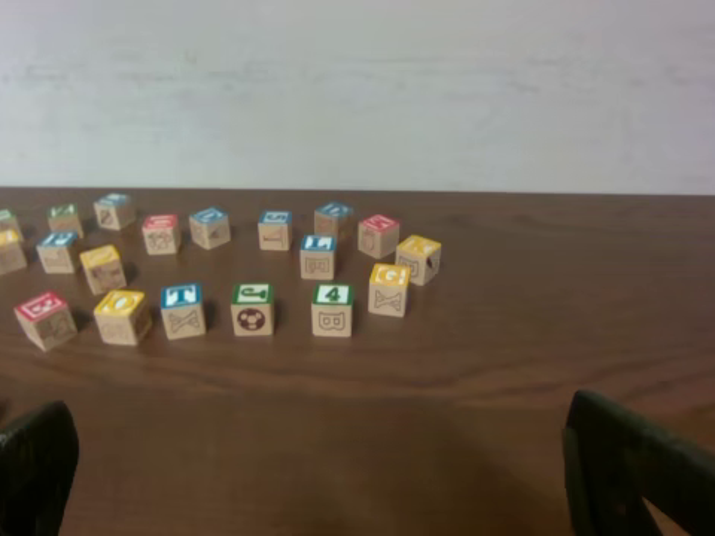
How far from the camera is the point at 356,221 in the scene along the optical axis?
54.2 centimetres

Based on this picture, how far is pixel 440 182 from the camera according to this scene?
614mm

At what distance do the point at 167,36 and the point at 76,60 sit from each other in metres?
0.117

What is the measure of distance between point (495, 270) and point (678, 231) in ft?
0.744

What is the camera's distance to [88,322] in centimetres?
37.8

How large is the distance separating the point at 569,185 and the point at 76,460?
63.0 centimetres

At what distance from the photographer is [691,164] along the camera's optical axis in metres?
0.603

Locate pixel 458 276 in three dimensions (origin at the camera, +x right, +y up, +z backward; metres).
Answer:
(0.090, -0.007, -0.451)

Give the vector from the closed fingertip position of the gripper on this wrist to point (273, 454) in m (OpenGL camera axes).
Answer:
(-0.040, -0.075, -0.186)

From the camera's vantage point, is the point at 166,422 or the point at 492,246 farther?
the point at 492,246

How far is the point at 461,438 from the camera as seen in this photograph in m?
0.297

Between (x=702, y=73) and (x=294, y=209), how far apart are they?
46.5 centimetres

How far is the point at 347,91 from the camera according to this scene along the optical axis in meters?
0.556

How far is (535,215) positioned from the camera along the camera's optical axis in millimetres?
567

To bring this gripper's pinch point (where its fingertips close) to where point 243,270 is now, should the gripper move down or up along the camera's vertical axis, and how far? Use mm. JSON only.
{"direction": "up", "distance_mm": 32}

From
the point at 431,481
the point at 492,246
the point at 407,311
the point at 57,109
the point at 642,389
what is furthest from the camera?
the point at 57,109

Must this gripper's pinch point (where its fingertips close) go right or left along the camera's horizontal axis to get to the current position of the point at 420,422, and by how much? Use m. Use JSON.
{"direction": "right", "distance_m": 0.048}

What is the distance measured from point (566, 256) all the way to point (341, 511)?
0.344 metres

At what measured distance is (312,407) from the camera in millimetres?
313

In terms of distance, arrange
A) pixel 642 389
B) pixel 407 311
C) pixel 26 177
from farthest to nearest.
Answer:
1. pixel 26 177
2. pixel 407 311
3. pixel 642 389

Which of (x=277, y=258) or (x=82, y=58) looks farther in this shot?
(x=82, y=58)

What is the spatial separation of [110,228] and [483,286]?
1.297 ft

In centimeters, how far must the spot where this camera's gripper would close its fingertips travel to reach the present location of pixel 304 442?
20.8

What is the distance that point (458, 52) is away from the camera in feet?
1.759

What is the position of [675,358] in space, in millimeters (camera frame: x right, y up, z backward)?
(226, -65, -367)

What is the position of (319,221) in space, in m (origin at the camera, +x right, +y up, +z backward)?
(-0.040, 0.048, -0.494)

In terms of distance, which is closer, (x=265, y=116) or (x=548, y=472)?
(x=548, y=472)
